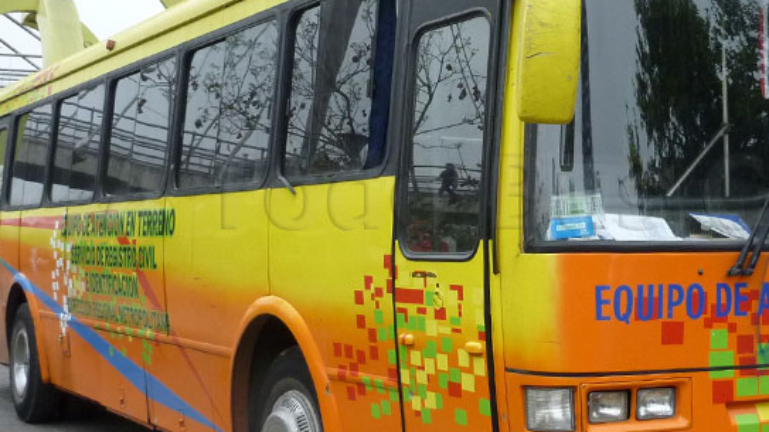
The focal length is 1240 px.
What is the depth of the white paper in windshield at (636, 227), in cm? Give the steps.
Edges: (595, 234), (679, 238)
True size: about 29.4 cm
Size in the image = sqrt((679 - 595)^2 + (238 - 234)^2) = 84 px
Distance from the camera = focal length * true size / size in the image = 1240 * 29.4 / 84 = 434.0 cm
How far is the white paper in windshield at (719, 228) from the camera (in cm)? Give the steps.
Edges: (692, 219), (747, 226)
True size: about 20.3 cm
Size in the image = sqrt((747 - 692)^2 + (226 - 219)^2) = 55 px
Distance from the camera = focal length * true size / size in the image = 1240 * 20.3 / 55 = 457.7 cm
